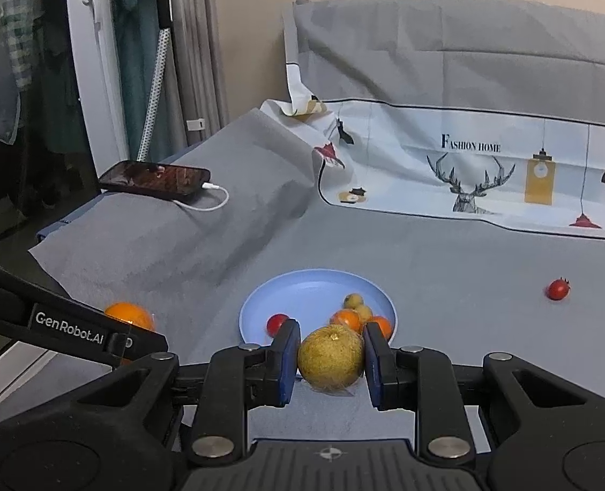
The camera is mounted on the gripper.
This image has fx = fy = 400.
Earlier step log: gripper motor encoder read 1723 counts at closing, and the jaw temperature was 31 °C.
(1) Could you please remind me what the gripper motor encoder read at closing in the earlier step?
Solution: The gripper motor encoder read 1723 counts at closing.
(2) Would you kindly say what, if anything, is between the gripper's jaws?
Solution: The gripper is holding a round, yellow-brown object that looks like a fruit.
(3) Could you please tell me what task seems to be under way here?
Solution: Sorting or moving fruit
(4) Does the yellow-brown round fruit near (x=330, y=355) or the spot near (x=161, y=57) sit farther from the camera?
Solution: spot near (x=161, y=57)
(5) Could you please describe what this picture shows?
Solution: A black two-jawed gripper is working over a grey cloth-covered surface with a light blue plate of small round fruits, a phone plugged into a white cable, and a printed border reading "Fashion Home".
